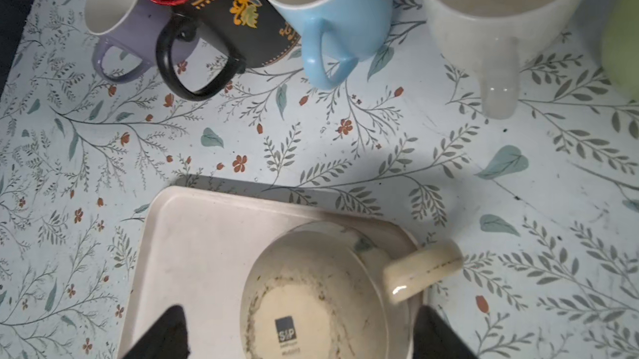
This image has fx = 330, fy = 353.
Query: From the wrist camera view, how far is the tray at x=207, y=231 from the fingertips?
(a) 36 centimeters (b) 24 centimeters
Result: (b)
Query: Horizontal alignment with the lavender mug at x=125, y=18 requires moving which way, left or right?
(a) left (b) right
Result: (a)
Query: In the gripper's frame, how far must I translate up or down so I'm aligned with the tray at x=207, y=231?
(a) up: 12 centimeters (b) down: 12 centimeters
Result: (b)
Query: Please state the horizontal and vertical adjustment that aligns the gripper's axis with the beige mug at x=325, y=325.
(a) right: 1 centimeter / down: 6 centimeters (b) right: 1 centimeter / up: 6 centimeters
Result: (a)
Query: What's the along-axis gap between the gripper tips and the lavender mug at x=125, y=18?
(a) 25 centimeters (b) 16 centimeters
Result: (a)
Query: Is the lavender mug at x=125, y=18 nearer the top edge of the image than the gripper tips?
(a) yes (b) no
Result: (a)
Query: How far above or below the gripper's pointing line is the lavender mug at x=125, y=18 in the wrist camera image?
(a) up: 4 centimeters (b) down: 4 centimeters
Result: (a)
